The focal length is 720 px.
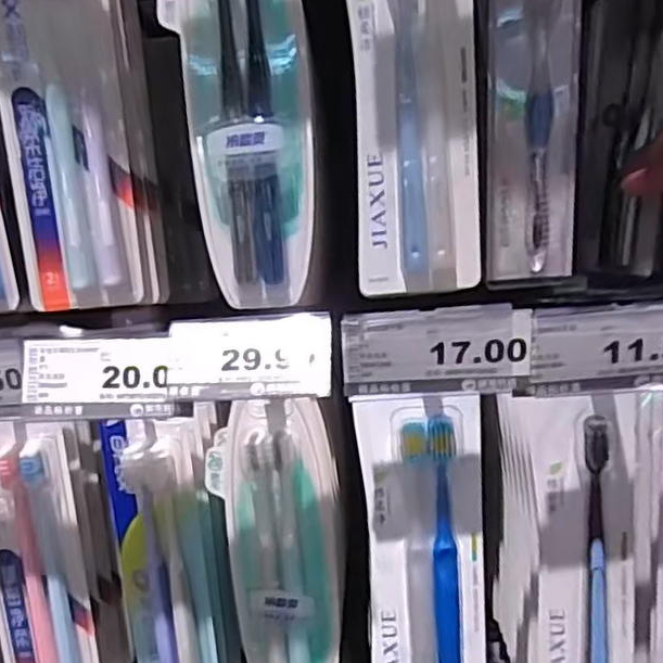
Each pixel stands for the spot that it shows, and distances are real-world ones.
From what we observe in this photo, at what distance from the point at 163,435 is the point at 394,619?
7.02 inches

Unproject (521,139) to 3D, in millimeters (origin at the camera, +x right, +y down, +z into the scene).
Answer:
(125, -125, 517)

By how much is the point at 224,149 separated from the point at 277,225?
0.167ft

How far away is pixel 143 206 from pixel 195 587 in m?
0.236

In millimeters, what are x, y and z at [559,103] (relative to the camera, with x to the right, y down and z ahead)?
(149, -147, 516)

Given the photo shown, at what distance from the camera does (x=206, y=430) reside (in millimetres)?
472

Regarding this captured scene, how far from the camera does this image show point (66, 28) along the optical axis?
404 millimetres

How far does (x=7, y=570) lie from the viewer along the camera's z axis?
445mm

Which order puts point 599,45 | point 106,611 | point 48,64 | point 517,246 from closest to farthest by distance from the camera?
point 48,64, point 106,611, point 517,246, point 599,45

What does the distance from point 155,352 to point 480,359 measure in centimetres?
16.0

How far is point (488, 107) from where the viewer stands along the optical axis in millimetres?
518

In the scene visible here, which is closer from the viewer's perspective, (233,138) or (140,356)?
(140,356)

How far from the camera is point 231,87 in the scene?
418 mm

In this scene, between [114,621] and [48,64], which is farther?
[114,621]

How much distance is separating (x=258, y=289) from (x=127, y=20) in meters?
0.173

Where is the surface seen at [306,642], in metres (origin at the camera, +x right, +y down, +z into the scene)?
(-0.016, 0.200, 0.443)

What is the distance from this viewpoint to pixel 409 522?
41.5cm

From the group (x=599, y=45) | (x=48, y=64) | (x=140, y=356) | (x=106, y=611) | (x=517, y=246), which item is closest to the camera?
(x=140, y=356)

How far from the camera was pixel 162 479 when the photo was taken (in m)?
0.419

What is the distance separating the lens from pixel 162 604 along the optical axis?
0.434m

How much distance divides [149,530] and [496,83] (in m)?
0.369

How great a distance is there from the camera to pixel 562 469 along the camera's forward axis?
1.391 feet

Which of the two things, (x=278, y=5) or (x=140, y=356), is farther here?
(x=278, y=5)
